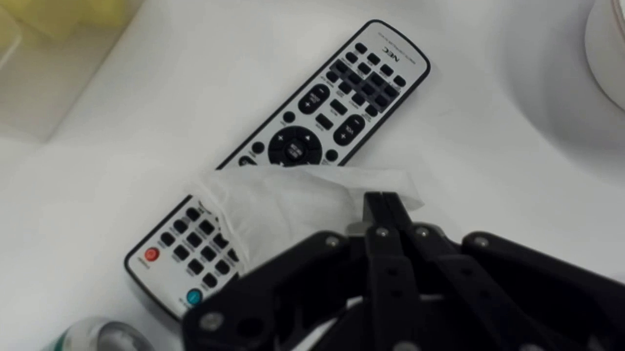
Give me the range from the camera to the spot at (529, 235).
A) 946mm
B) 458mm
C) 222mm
C
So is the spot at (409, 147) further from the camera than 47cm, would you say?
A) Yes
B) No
B
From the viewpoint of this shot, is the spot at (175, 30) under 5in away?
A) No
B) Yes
A
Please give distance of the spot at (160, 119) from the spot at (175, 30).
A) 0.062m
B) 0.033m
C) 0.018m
A
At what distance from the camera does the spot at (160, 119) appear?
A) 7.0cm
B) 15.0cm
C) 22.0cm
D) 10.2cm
C
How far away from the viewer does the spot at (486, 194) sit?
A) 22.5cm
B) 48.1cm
A
